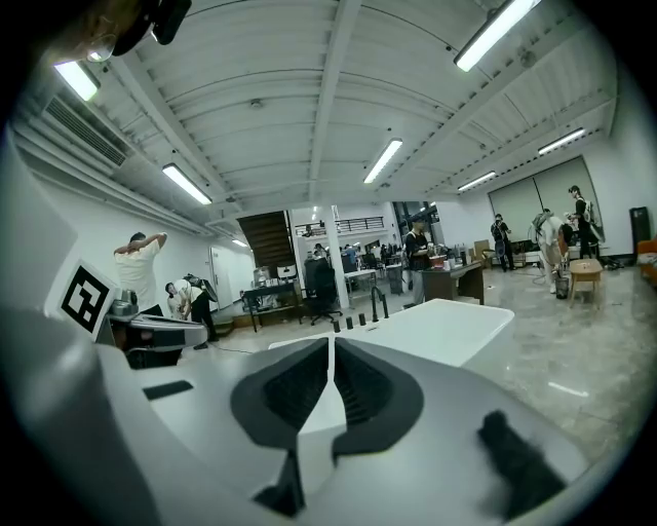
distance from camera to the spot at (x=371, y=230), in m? Approximately 5.58 m
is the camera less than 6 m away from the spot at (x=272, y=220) Yes
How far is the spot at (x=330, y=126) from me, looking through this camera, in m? Approximately 1.77 m
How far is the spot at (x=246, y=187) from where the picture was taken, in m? Approximately 2.83 m
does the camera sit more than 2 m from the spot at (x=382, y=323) No
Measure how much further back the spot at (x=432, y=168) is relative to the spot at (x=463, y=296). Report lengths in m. Approximately 1.05 m
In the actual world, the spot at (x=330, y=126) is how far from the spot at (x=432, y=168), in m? Approximately 2.82 m
